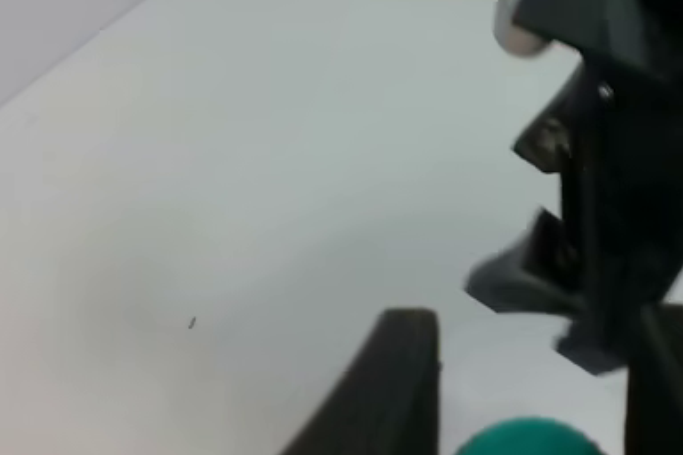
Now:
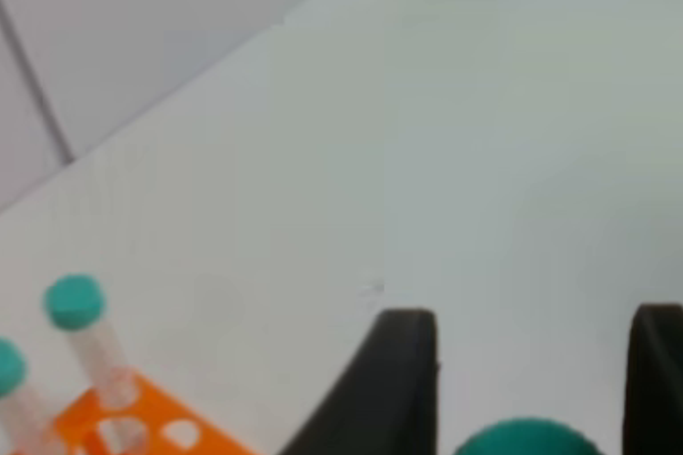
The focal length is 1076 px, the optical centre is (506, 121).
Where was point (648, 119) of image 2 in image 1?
[466, 132]
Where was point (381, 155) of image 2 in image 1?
[196, 185]
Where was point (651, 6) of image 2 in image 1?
[467, 19]
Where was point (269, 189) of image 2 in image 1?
[76, 229]
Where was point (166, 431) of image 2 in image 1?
out of view
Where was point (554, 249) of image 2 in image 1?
[375, 269]
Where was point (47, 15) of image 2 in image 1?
out of view
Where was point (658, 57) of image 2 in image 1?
[475, 70]
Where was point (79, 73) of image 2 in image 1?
out of view
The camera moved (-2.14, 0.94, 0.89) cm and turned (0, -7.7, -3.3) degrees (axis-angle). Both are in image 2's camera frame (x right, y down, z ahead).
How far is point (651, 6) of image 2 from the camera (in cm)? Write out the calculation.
In image 1: (467, 19)
Lens distortion: small
Without the rotation = (467, 19) rotated by (0, 7.7, 3.3) degrees = (618, 21)
Disparity in x = 618 - 651 = -33 px
Pixels from centre = 618 - 506 = 112 px
Depth = (focal length * move right - pixels from centre * move ahead) / disparity = (1076 * (-2.14) - 112 * 0.89) / (-33) = (-2302.64 - 99.68) / (-33) = -2402.32 / (-33) = 72.8 cm
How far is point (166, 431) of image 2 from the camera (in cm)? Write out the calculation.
In image 1: out of view, so can't triangulate
Estimated depth ~ 42.9 cm
